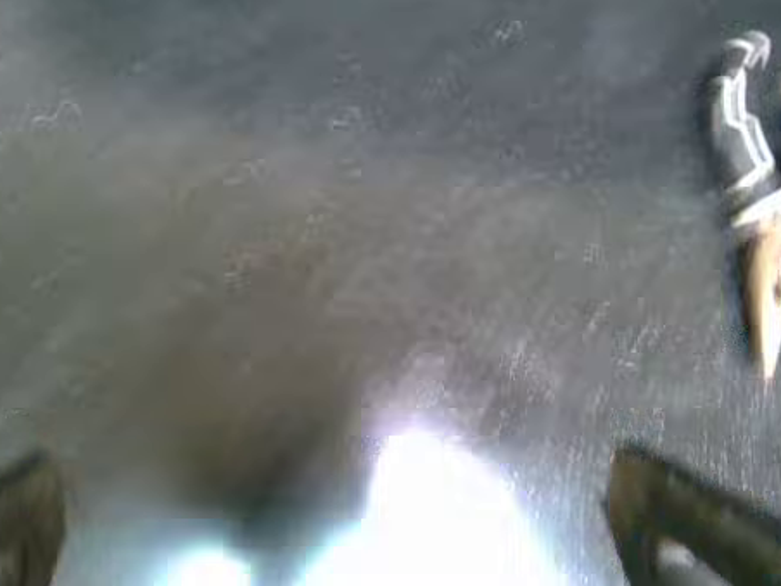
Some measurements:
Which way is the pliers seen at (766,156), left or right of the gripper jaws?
To line up with the pliers seen at (766,156), the gripper must shift right.
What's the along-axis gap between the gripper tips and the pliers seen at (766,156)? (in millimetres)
To be level with the pliers seen at (766,156), the gripper must still advance 242 millimetres.
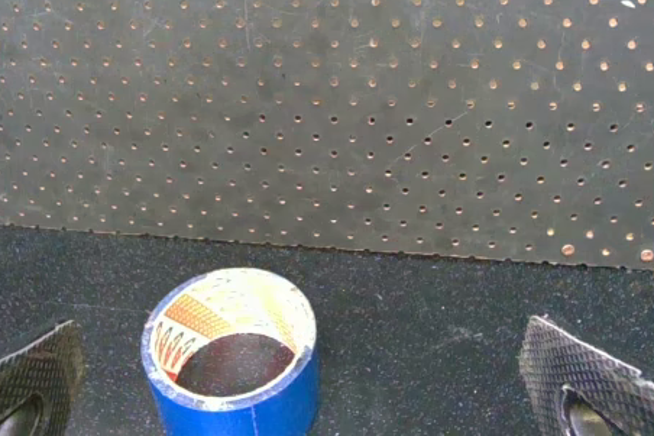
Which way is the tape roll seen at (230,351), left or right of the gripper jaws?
To line up with the tape roll seen at (230,351), the gripper must shift left.
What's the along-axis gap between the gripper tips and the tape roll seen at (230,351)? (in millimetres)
To be level with the tape roll seen at (230,351), the gripper must still advance 129 millimetres.
